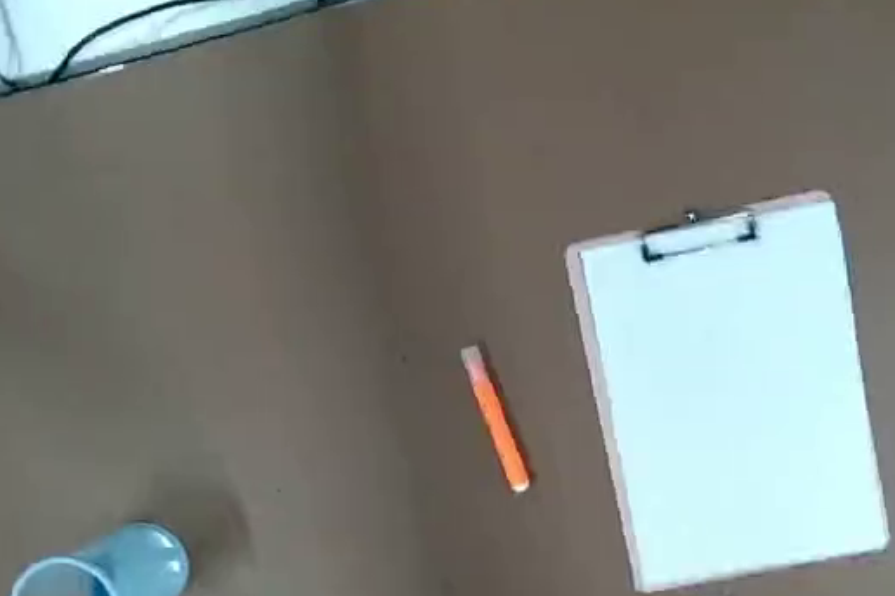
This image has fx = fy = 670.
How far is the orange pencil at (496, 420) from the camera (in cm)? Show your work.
Physical size ~ 13.4 cm
Endpoints: (468, 347), (523, 491)
Size in pixels = sqrt((523 - 468)**2 + (491 - 347)**2) = 154 px
Depth = focal length * physical size / size in pixels = 670 * 13.4 / 154 = 58.3 cm
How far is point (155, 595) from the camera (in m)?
0.550
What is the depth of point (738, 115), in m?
0.555
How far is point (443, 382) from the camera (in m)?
0.586
